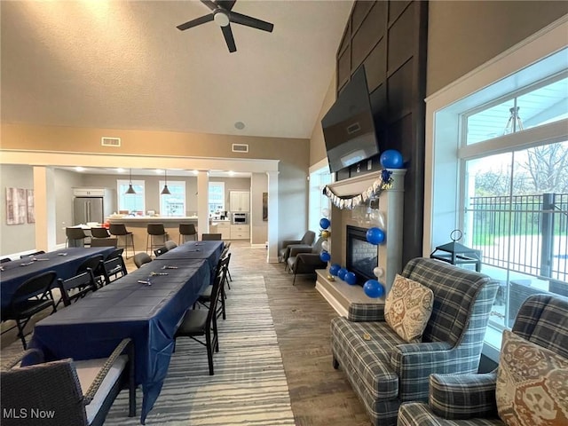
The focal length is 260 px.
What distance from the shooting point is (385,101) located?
3.14m

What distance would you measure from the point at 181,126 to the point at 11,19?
300cm

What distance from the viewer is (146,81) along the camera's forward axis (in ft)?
17.4

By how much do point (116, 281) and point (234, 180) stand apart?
8415 mm

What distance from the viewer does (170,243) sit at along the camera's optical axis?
498 centimetres

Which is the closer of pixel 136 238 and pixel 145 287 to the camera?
pixel 145 287

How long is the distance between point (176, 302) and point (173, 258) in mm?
1562

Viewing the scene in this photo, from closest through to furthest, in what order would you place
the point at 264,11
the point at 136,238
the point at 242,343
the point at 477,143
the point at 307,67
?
the point at 477,143, the point at 242,343, the point at 264,11, the point at 307,67, the point at 136,238

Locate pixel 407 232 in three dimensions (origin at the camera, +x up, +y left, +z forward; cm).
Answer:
(-20, -130, 275)

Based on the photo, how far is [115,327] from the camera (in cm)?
170

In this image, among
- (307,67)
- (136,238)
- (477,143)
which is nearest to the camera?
(477,143)

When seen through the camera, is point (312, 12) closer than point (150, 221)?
Yes

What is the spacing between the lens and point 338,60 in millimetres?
4762

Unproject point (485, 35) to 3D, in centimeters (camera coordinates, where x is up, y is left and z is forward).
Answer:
(130, -147, 191)

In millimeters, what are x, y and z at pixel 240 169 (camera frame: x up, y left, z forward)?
(1143, 1143, 6797)

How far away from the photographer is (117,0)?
13.1 feet

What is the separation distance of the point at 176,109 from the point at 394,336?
19.9 ft

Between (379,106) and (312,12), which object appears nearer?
(379,106)

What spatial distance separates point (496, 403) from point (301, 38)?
519cm

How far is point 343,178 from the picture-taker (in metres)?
4.39

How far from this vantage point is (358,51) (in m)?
3.88

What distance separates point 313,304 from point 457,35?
345cm

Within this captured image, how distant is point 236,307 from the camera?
376 cm
